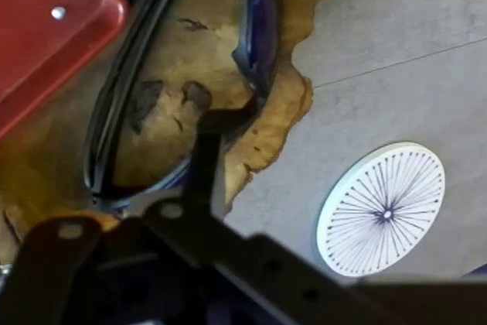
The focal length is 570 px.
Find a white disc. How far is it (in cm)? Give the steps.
Pixel: (380, 209)
Edge pixels: (326, 263), (434, 154)
Size in the image = √((434 - 326)² + (263 - 154)²) = 153 px
True size ≈ 10.3 cm
Distance from the camera = focal length · true size / size in the image = 570 · 10.3 / 153 = 38.4 cm
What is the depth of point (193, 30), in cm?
23.1
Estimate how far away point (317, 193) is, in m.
0.351
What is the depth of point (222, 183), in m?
0.142
